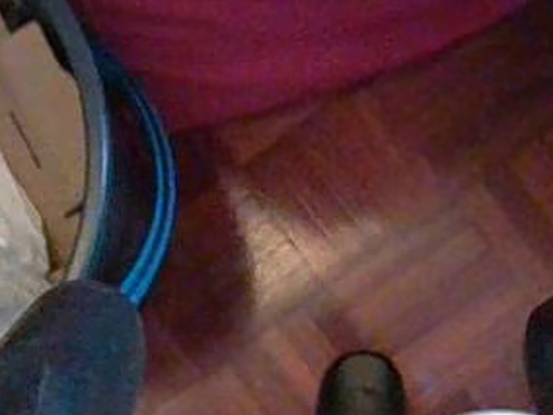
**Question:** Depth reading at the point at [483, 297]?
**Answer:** approximately 626 mm

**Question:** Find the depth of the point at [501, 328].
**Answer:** approximately 621 mm

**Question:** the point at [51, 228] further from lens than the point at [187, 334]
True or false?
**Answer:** false

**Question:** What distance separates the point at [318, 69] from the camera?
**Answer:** approximately 581 mm

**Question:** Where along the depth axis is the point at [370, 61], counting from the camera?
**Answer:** approximately 595 mm

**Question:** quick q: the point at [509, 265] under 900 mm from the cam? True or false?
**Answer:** true

